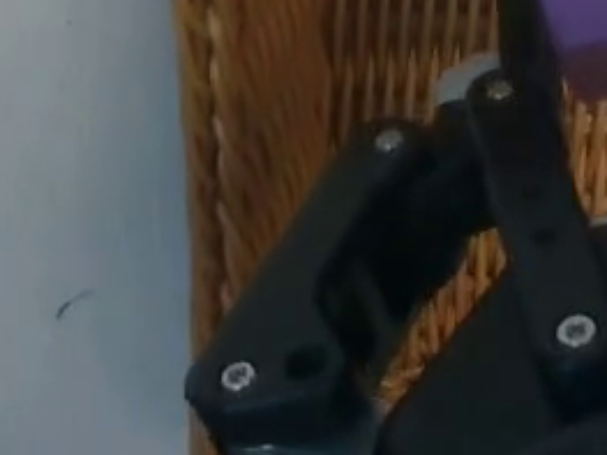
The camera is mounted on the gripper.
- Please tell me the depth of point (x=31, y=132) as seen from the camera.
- 386 millimeters
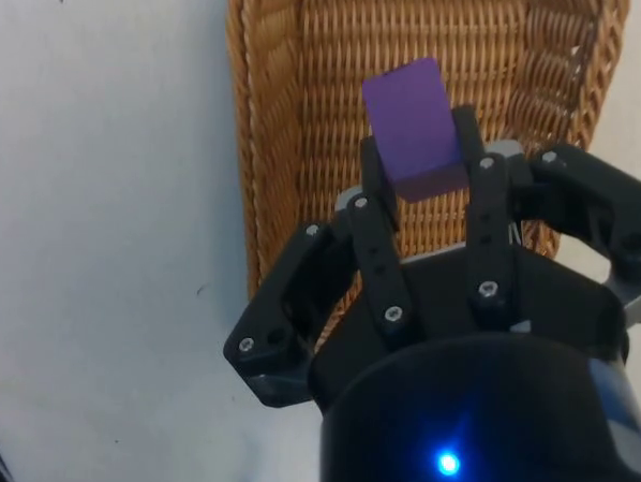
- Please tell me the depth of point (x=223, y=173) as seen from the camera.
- 440 millimeters
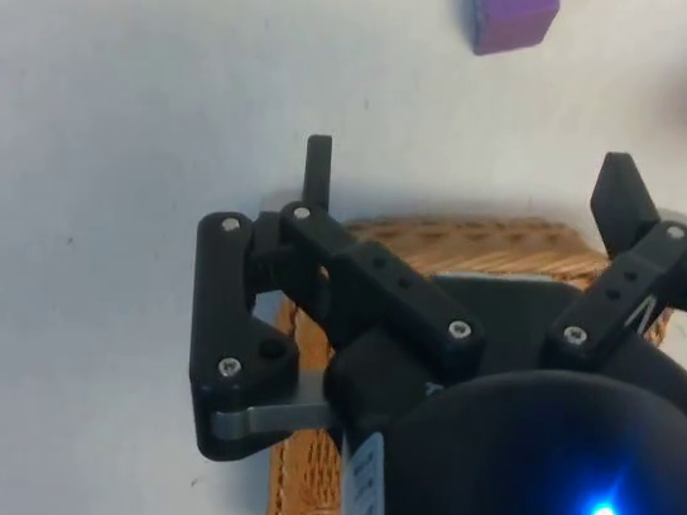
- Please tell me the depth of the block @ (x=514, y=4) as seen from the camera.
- 303 millimeters
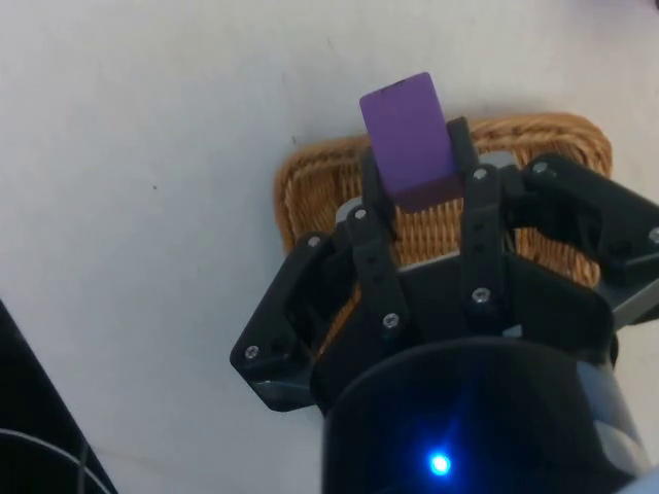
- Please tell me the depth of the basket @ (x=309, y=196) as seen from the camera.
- 392 millimeters
